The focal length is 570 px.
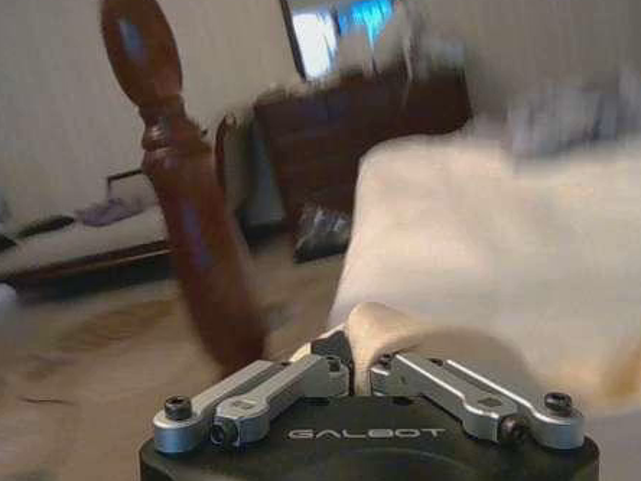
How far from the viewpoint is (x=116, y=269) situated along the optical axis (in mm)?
3992

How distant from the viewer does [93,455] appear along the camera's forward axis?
1.704 metres

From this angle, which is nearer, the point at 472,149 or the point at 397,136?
the point at 472,149

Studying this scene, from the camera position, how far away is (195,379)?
2055 millimetres

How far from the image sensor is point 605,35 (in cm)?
338.8

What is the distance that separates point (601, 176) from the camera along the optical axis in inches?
34.44

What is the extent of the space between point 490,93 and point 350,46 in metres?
0.971

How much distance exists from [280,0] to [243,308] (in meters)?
3.143

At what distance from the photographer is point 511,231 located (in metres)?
0.735

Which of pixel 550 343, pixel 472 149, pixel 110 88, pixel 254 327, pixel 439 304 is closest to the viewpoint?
pixel 550 343

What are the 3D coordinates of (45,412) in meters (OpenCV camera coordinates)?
(-0.992, 0.618, 2.062)

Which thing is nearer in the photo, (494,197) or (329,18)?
(494,197)

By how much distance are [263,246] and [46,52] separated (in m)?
1.932

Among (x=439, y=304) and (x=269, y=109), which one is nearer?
(x=439, y=304)

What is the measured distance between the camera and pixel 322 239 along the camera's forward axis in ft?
10.292

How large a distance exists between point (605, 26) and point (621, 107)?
2.724m

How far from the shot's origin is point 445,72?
9.968ft

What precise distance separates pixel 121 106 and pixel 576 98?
3.193 meters

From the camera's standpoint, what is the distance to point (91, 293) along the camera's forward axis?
353.9 centimetres

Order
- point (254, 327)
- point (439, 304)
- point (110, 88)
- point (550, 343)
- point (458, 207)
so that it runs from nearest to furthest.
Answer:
point (550, 343) → point (439, 304) → point (254, 327) → point (458, 207) → point (110, 88)

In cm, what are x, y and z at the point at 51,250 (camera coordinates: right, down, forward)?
(-156.1, 5.6, 328.3)

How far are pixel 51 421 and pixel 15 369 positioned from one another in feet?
2.382

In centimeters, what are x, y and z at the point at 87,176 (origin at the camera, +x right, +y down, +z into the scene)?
(-161.2, -44.2, 390.0)
